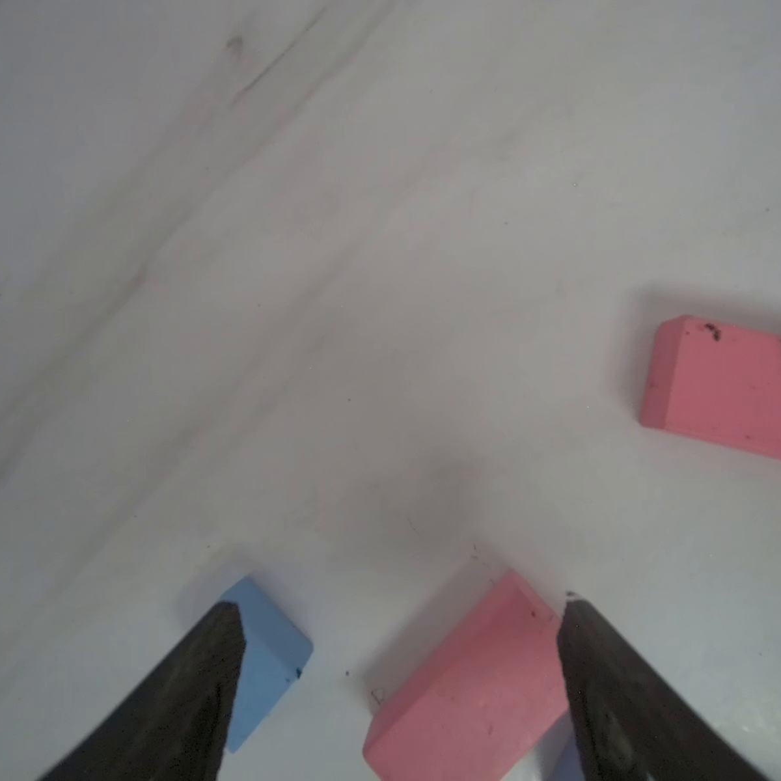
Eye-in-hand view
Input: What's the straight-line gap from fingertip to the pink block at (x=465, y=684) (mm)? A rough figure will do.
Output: 36mm.
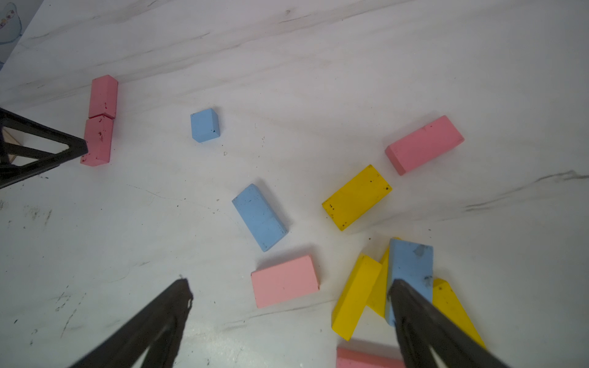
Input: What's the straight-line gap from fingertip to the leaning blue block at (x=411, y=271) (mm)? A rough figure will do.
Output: 119mm.
